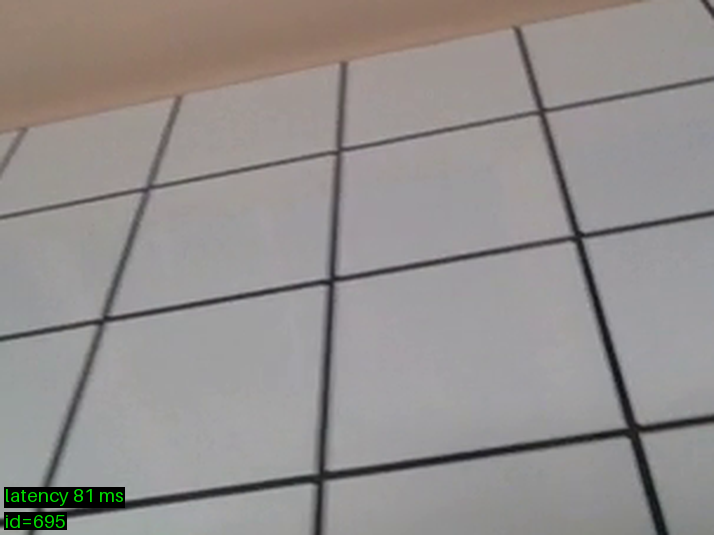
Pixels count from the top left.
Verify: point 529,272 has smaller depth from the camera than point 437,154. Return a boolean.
True
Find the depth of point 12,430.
0.357 m.
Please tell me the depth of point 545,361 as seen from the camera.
0.320 m.
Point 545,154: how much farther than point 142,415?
0.071 m.
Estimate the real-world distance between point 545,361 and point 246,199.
0.184 m.
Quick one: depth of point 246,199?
0.445 m.
